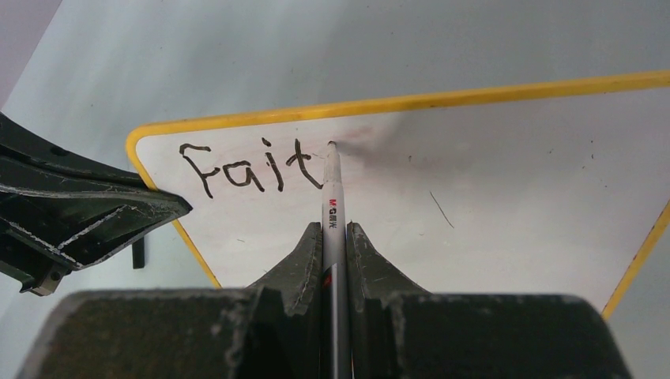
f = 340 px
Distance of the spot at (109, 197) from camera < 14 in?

yes

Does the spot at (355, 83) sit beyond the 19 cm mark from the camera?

yes

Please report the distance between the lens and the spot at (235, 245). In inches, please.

9.7 in

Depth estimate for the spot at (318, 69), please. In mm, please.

373 mm

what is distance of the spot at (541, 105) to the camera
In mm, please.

152 mm

